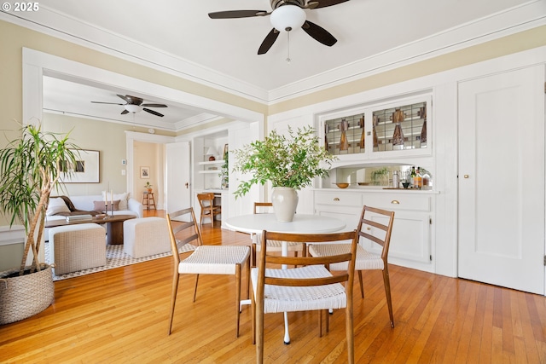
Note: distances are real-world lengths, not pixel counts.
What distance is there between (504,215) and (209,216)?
5392 mm

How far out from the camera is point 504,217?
2.43m

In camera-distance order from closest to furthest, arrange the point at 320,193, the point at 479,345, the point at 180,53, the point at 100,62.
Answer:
the point at 479,345
the point at 100,62
the point at 180,53
the point at 320,193

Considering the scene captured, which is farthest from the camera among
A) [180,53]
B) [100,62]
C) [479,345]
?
[180,53]

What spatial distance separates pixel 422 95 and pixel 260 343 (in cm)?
315

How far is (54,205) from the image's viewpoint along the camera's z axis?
14.1ft

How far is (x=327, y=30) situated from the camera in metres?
2.68

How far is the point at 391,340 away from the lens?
1635 millimetres

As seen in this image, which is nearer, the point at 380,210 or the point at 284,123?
the point at 380,210

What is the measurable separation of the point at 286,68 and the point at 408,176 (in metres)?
2.30

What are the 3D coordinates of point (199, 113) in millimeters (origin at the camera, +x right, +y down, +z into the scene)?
(-1773, -1639, 5953)

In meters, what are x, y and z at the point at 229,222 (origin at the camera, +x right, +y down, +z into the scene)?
(-0.35, 0.32, 1.97)

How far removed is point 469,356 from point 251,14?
2879 millimetres

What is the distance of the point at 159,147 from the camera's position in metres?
9.54

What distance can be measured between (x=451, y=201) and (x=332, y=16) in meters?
2.31

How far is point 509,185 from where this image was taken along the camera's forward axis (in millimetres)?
2406

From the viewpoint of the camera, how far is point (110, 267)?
9.84 feet

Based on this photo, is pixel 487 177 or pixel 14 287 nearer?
pixel 14 287

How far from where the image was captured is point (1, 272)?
2062mm

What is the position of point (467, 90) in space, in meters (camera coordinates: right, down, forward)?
(2.05, -0.96, 2.62)

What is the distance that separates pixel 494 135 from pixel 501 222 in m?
0.87

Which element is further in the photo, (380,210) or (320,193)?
(320,193)

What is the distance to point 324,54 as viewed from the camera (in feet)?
10.4
